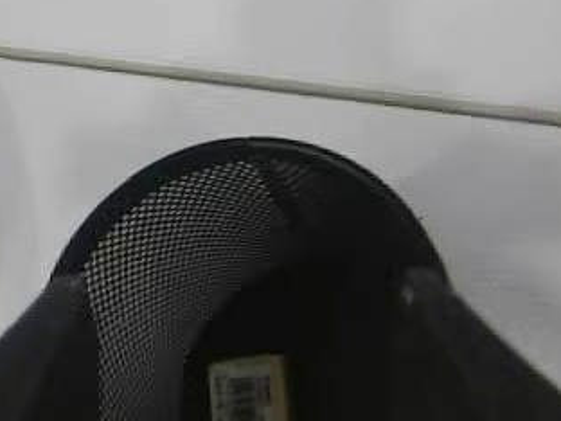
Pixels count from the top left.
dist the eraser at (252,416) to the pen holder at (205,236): 6.3 centimeters
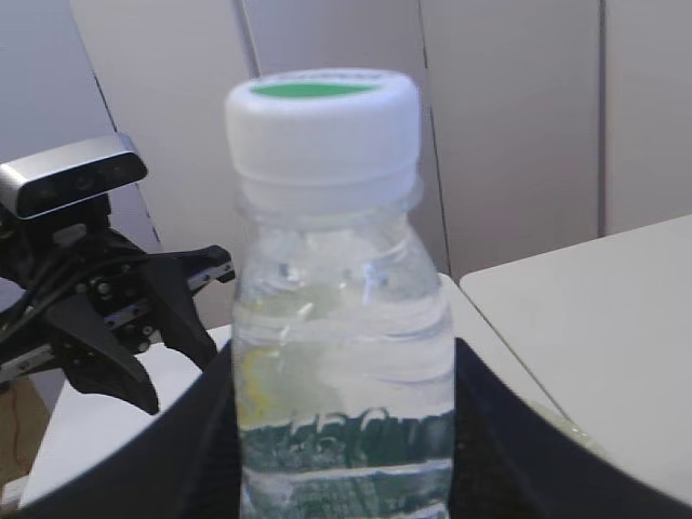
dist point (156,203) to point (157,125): 18.6 centimeters
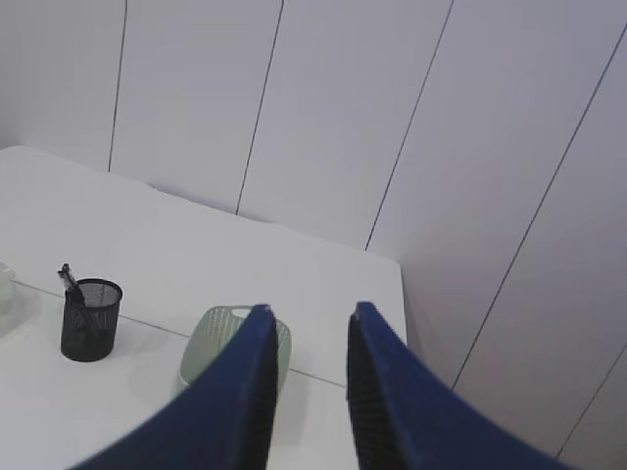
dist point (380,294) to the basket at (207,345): 51.5 centimeters
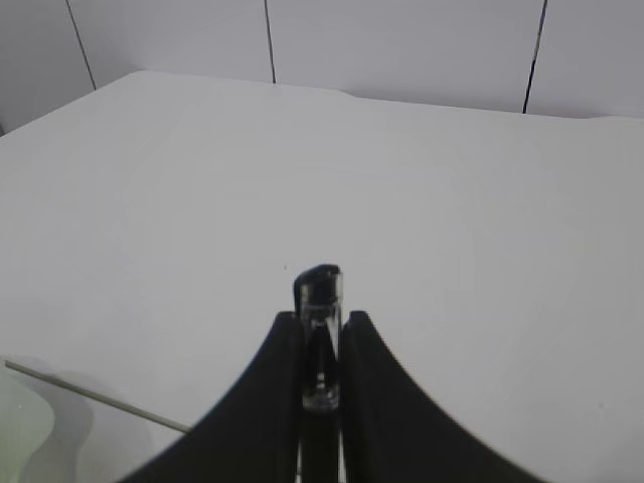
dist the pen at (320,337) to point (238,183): 48.6 centimeters
